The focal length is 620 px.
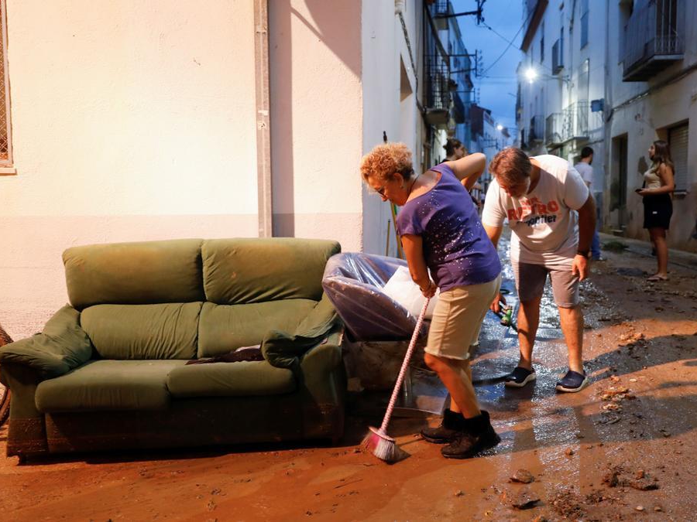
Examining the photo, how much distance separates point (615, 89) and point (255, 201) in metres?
14.3

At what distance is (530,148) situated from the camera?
3204 cm

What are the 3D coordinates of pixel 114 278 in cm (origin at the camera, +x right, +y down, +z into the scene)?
(-154, 12, 419)

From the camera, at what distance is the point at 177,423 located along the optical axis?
11.1 ft

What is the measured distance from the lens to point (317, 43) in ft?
15.4

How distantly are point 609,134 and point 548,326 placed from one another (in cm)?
1252

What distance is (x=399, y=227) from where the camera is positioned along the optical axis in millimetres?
2992

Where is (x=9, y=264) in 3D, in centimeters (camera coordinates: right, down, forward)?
(-249, 3, 474)

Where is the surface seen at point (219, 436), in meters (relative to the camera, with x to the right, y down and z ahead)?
(-0.69, 0.95, 3.38)

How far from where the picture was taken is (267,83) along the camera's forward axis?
4.61 metres

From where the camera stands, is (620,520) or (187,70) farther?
(187,70)

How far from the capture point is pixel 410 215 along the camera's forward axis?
2915 mm

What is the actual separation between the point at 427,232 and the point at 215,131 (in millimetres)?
2398

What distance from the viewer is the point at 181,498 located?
9.67 ft

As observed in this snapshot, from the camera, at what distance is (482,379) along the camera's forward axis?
430 cm

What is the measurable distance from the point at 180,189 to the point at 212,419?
6.72 feet

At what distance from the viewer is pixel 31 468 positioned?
11.3 ft

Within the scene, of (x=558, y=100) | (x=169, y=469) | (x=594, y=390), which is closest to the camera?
(x=169, y=469)

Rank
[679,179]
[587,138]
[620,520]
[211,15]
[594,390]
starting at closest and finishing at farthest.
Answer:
[620,520]
[594,390]
[211,15]
[679,179]
[587,138]

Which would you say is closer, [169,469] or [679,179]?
[169,469]

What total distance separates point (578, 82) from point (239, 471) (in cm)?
2025

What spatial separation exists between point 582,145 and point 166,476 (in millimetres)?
19122
